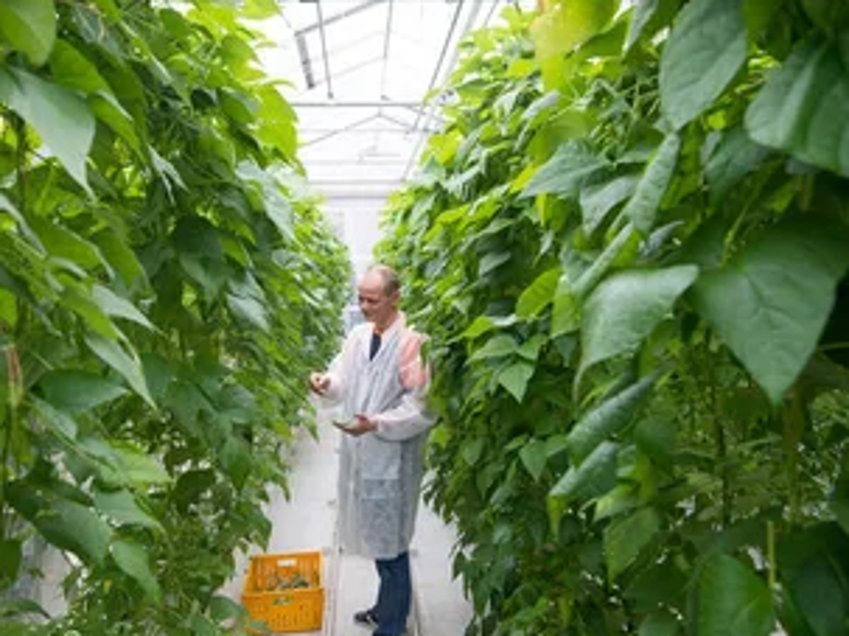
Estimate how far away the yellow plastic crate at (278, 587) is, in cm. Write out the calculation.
Edges: (284, 552), (284, 634)
Real size ≈ 27.1 cm
Size in pixels = 634 - 552 = 82 px
Focal length ≈ 790 px
Distance = focal length × real size / size in pixels = 790 × 27.1 / 82 = 261.1 cm
